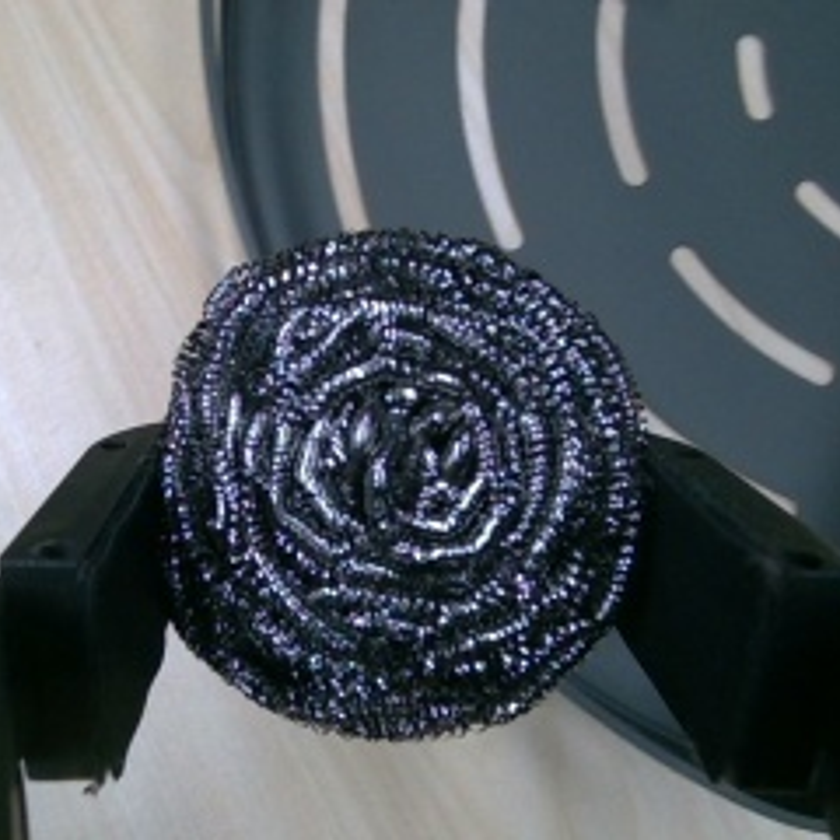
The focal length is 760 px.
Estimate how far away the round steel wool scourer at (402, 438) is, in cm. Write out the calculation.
True size ~ 4.7 cm
Edges: (402, 232), (402, 736)
Apparent size = 736 - 232 = 504 px
Distance = focal length * true size / apparent size = 760 * 4.7 / 504 = 7.1 cm
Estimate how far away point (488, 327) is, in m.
0.070
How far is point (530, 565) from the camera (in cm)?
6.8
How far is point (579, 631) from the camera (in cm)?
6.9
